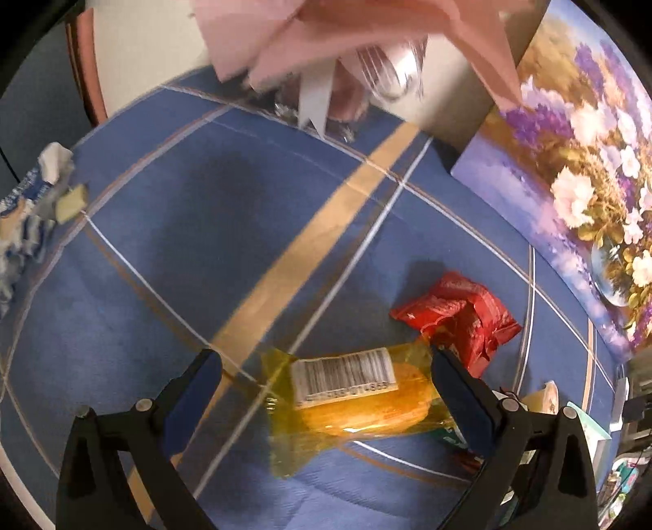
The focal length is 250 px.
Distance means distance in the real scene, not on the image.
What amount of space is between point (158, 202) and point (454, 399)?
0.802 feet

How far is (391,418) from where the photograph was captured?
107 millimetres

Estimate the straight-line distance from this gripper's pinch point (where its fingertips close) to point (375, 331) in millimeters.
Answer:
50

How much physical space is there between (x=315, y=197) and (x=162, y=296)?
0.473 ft

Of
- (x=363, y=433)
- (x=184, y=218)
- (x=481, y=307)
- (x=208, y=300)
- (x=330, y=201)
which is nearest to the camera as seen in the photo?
(x=363, y=433)

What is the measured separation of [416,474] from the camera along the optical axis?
0.418 feet

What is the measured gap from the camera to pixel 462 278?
16.3 centimetres

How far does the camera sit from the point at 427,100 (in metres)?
0.264

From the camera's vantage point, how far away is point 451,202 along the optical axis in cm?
24.1

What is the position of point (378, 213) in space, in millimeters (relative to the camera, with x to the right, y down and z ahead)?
(47, -58, 211)

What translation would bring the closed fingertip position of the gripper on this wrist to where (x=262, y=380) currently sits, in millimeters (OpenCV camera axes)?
(-38, 26, 10)

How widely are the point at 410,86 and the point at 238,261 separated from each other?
0.182 m

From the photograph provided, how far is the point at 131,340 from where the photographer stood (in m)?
0.130

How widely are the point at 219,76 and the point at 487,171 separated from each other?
0.966 ft

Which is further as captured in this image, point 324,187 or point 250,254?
point 324,187

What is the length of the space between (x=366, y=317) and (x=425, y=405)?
7.4cm

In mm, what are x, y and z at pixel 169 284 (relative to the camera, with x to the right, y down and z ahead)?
(-108, 4, 151)

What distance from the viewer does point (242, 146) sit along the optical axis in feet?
0.714

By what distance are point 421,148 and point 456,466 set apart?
0.345 metres

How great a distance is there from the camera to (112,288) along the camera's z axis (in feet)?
0.457

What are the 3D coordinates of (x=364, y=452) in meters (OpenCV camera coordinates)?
(0.025, 0.110, 0.131)

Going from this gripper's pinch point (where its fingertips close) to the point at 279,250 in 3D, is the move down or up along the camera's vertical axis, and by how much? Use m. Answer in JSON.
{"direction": "up", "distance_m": 0.055}

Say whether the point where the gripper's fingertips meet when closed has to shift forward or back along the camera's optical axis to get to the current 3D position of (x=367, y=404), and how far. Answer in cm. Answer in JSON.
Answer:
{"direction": "back", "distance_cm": 2.6}

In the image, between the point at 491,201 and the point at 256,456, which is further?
the point at 491,201

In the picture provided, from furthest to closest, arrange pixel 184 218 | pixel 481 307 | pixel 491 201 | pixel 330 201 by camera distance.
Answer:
pixel 491 201, pixel 330 201, pixel 184 218, pixel 481 307

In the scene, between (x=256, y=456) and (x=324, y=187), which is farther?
(x=324, y=187)

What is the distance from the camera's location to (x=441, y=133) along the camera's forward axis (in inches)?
11.55
